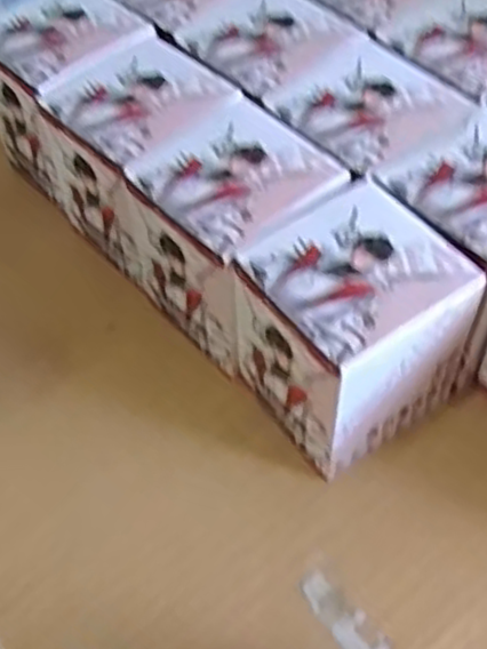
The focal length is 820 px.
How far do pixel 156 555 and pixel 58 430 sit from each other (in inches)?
3.56

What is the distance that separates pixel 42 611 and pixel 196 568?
0.253 ft

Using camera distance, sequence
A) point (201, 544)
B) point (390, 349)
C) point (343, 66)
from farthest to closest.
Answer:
point (343, 66) → point (201, 544) → point (390, 349)

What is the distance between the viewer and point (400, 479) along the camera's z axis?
0.438 metres

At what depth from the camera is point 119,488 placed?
436 mm

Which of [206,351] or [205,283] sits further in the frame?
[206,351]

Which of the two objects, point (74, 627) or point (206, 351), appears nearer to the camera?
point (74, 627)

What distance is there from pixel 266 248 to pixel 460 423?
6.24 inches

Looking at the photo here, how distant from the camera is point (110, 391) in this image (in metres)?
0.470

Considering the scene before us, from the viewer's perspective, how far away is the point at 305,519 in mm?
423

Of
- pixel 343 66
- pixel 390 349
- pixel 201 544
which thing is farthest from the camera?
pixel 343 66

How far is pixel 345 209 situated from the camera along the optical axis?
1.308 ft

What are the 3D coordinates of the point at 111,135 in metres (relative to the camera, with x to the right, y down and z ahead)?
(-0.071, -0.101, 0.437)

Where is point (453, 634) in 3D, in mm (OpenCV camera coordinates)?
(98, 146, 390)

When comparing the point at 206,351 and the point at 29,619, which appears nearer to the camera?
the point at 29,619

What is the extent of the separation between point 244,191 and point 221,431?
13.6 cm

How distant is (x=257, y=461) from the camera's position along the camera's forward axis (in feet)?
1.455

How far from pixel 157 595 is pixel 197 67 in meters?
0.287

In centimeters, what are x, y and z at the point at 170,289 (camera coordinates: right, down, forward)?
(-4.0, -1.9, 45.7)

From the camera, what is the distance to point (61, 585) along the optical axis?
40.7 cm

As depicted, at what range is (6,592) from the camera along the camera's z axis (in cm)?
40.7

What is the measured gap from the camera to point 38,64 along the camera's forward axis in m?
0.475

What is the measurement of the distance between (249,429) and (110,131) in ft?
0.585
